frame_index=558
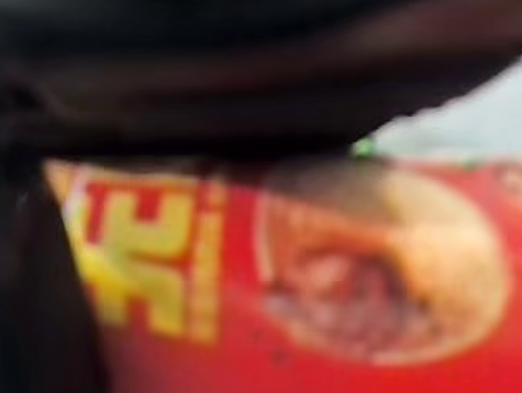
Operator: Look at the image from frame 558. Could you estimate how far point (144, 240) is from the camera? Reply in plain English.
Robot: The estimated depth of point (144, 240) from the camera is 7.6cm.
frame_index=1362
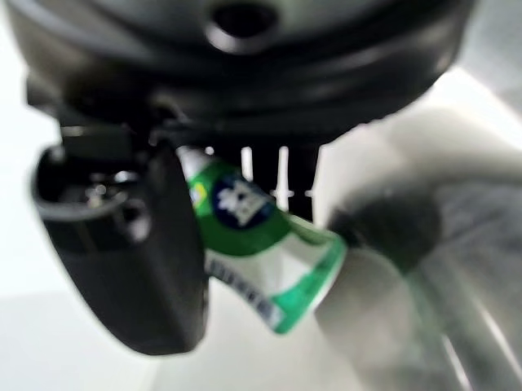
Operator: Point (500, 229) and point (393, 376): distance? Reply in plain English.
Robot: The straight-line distance between point (500, 229) and point (393, 376) is 7.3cm.
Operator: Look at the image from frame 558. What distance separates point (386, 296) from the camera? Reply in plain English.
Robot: The range from the camera to point (386, 296) is 7.7cm.
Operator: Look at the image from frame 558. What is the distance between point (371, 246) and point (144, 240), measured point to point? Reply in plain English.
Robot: From point (371, 246) to point (144, 240) it is 3.7cm.
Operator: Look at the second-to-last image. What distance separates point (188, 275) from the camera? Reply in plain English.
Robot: Seen from the camera, point (188, 275) lies at a depth of 7.5cm.
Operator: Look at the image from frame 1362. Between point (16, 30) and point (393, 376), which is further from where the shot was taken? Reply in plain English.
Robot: From the camera's viewpoint, the farther of point (393, 376) and point (16, 30) is point (393, 376).
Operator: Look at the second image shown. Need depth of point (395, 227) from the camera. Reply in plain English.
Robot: The camera sees point (395, 227) at a depth of 12.8cm.
